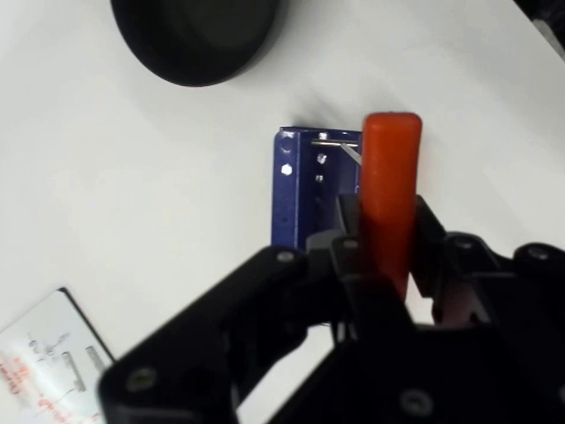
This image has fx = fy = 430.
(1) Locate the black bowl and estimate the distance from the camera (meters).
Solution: [200, 47], 0.403 metres
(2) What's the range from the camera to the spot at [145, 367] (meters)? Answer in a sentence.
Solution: The distance between the camera and the spot at [145, 367] comes out to 0.086 metres.
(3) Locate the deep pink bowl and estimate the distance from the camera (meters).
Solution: I can't find the deep pink bowl in this picture.
